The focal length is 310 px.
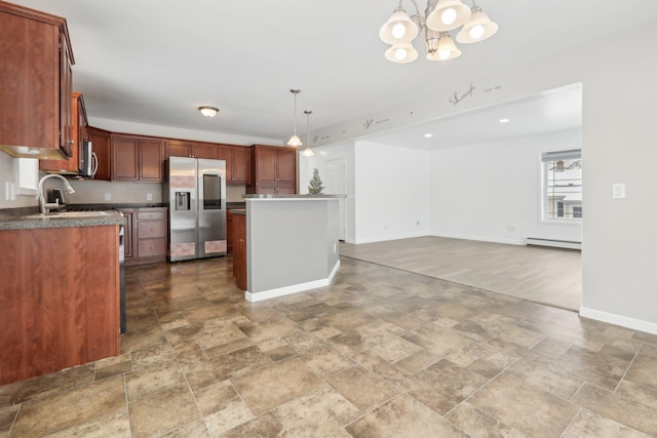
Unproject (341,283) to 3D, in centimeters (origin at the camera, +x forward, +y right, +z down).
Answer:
(386, 16, 81)

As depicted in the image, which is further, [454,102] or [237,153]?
[237,153]

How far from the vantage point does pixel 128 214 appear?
5.14 metres

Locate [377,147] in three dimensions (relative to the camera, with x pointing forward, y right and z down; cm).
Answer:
(749, 119, -175)

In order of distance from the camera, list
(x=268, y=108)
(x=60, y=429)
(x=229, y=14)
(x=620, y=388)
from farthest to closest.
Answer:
(x=268, y=108)
(x=229, y=14)
(x=620, y=388)
(x=60, y=429)

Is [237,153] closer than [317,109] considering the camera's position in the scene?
No

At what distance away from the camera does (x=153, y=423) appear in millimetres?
1474

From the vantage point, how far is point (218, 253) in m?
5.83

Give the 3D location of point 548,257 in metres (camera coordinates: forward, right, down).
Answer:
(5.49, 3.94, 0.70)

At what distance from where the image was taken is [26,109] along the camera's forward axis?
77.5 inches

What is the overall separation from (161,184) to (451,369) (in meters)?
6.11

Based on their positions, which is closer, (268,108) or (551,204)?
(268,108)

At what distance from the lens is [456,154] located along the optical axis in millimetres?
8281

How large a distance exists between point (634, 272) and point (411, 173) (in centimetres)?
608

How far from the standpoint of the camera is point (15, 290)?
1830 millimetres

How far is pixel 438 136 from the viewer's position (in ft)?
22.4

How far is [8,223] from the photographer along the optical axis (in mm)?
1788

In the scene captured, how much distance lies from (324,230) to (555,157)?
5881 mm

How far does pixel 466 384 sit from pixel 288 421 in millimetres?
1039

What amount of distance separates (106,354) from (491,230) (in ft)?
25.9

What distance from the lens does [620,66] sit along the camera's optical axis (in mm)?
2617

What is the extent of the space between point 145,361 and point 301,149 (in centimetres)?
595

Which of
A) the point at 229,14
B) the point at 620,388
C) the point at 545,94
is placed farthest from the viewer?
the point at 545,94
